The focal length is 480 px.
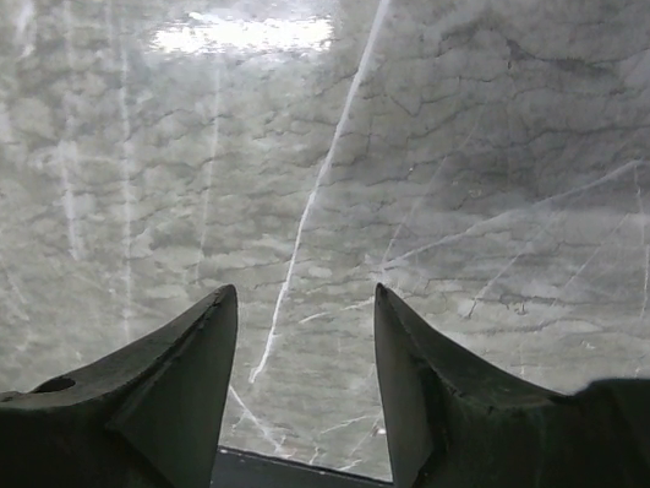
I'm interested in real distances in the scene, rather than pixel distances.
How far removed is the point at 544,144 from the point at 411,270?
70 millimetres

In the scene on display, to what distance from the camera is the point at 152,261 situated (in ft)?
0.751

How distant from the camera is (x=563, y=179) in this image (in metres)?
0.147

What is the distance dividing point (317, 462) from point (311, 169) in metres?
0.253

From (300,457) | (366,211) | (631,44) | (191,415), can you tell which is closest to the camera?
(191,415)

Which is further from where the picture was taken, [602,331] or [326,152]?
[602,331]

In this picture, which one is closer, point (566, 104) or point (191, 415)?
point (191, 415)

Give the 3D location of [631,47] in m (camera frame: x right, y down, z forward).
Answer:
(0.076, -0.049, 0.118)

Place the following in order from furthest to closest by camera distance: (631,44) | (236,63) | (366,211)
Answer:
(366,211)
(236,63)
(631,44)

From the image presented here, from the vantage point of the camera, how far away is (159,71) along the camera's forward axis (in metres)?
0.156

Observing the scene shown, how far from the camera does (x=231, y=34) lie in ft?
0.464

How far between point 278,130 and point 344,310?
9.2 cm

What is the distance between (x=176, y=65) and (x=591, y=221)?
5.62 inches

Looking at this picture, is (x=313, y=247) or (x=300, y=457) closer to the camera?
(x=313, y=247)

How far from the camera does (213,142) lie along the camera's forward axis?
171mm

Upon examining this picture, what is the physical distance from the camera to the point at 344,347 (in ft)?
0.780

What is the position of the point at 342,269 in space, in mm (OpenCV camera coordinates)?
(7, 10, 200)

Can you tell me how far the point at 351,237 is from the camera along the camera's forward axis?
186 millimetres

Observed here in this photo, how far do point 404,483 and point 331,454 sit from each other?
256mm

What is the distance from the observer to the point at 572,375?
8.26 inches

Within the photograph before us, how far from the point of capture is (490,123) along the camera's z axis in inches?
5.54

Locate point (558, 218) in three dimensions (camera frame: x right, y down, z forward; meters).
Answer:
(0.076, -0.008, 0.157)

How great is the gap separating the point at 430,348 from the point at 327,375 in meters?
0.174
